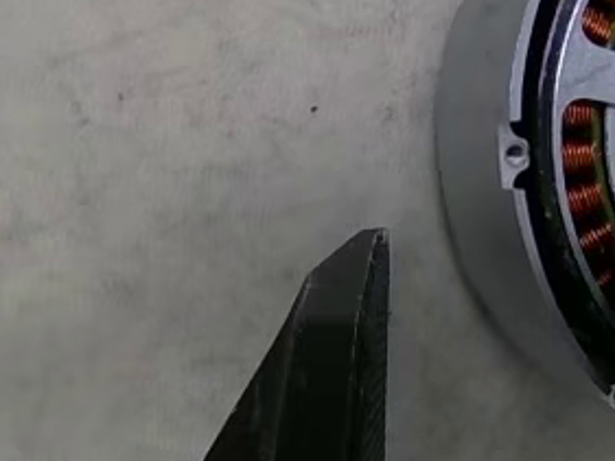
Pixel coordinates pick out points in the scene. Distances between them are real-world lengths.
Q1. Checking: how far is pixel [462, 265] from pixel [587, 53]?
A1. About 3.6 centimetres.

Q2. Which of the two, pixel [587, 53] or pixel [414, 440], is further from the camera?
A2. Pixel [414, 440].

Q3. Say the depth of pixel [329, 138].
A3. About 12.0 centimetres.

Q4. How far is it from pixel [165, 14] over to pixel [154, 169]?
A4. About 2.0 centimetres.

Q5. Find the depth of pixel [154, 169].
A5. About 11.4 centimetres.

Q6. Tell me the distance from the camera to pixel [462, 265].
A6. About 12.2 centimetres.

Q7. Estimate how far pixel [414, 440] lies from pixel [224, 84] in the physical scene.
A7. About 5.5 centimetres.

Q8. Estimate the camera's range to pixel [165, 14].
A8. About 11.3 centimetres.

